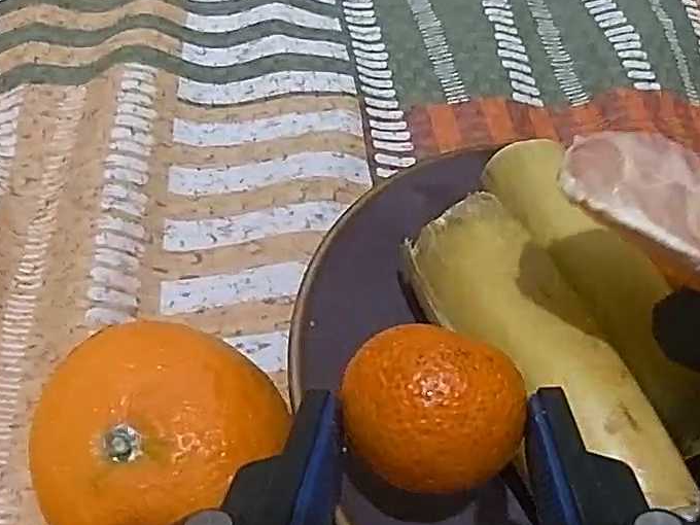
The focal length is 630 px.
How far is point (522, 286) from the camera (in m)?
0.157
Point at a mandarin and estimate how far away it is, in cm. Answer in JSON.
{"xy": [434, 407], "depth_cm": 10.6}
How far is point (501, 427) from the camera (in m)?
0.110
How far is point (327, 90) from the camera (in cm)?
24.7
